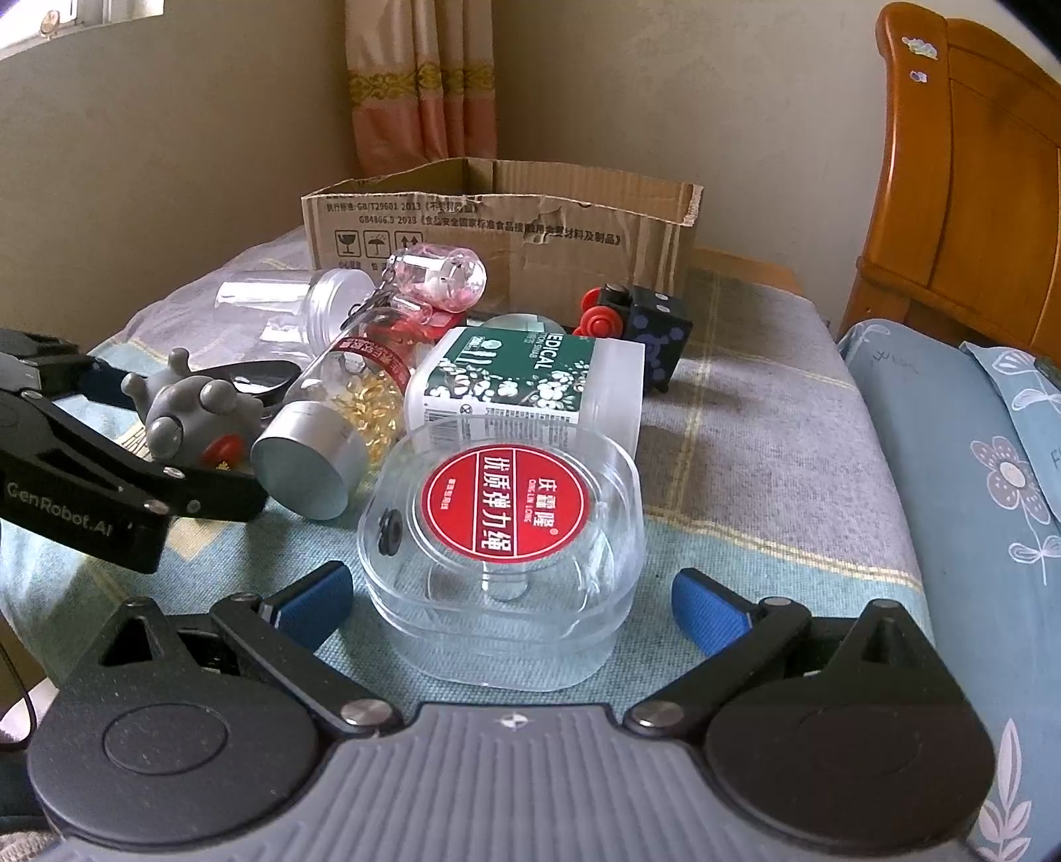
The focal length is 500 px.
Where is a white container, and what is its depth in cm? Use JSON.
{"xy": [514, 378], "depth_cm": 17.2}
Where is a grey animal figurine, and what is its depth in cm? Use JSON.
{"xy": [200, 420], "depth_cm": 16.8}
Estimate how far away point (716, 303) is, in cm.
34.6
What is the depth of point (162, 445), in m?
0.16
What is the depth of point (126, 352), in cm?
28.0
